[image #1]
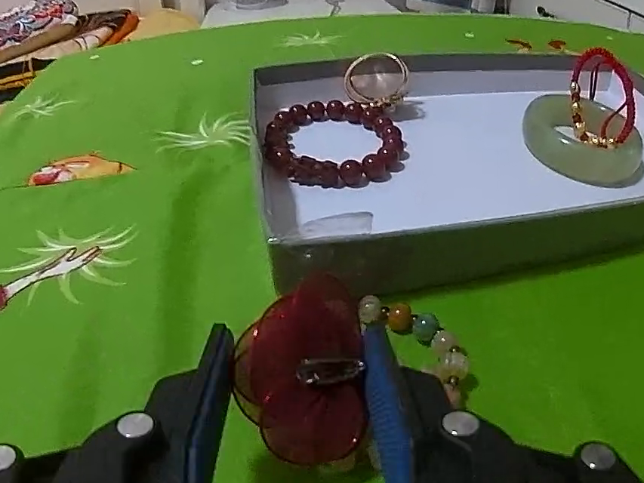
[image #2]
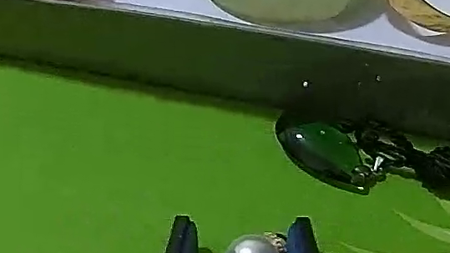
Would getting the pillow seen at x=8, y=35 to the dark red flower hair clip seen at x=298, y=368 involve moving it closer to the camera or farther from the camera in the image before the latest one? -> closer
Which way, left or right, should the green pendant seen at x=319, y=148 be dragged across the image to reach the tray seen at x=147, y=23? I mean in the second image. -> left
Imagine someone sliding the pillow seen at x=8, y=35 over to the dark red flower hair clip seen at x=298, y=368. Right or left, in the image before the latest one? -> right
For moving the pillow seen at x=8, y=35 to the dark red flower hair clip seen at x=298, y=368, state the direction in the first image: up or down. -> down
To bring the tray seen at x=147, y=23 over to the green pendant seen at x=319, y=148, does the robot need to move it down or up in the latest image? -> down
